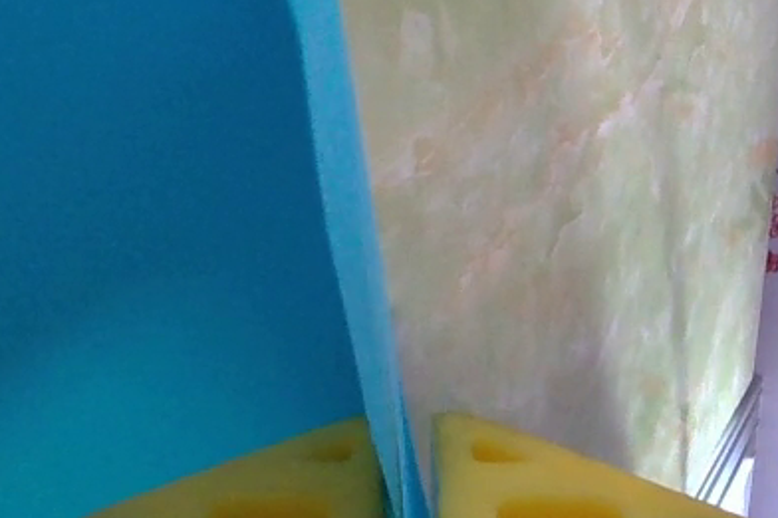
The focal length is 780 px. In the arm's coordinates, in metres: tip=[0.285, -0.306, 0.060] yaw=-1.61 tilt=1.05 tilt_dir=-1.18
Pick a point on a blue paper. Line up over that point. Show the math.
Blue paper: at (74, 276)
Where the gripper would land: (188, 334)
Gap right in the image: about -0.018 m
Gap up in the image: about 0.013 m
Image right, in the arm's axes = (cos(yaw), sin(yaw)) = (cos(-1.61), sin(-1.61)) = (-0.039, -0.999)
Image up, in the arm's axes = (-sin(yaw), cos(yaw)) = (0.999, -0.039)
Move = gap right * image right + gap up * image up = -0.018 * (-0.039, -0.999) + 0.013 * (0.999, -0.039) = (0.014, 0.017) m
New position = tip + move = (0.285, -0.306) + (0.014, 0.017) = (0.299, -0.289) m
Length of the move = sqrt(0.014^2 + 0.017^2) = 0.022 m
Already lined up (within 0.02 m)? 0.022 >= 0.02, so no
